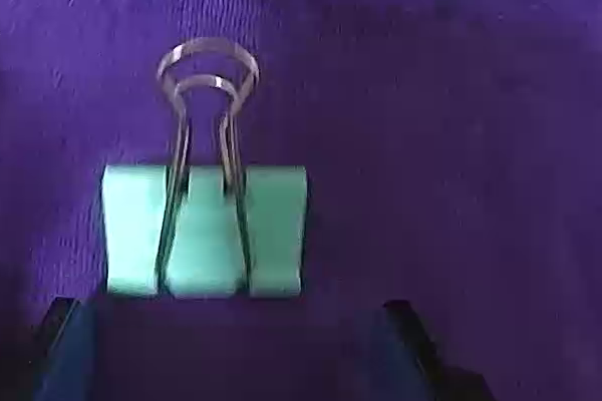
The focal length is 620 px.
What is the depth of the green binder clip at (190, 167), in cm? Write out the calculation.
Physical span ≈ 3.9 cm
Edge pixels: (107, 167), (299, 167)
Span in the image = 299 − 107 = 192 px
Depth = focal length × physical span / span in the image = 620 × 3.9 / 192 = 12.6 cm
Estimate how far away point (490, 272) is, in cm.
13.8
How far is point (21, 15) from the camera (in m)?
0.139
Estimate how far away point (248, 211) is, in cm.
12.4
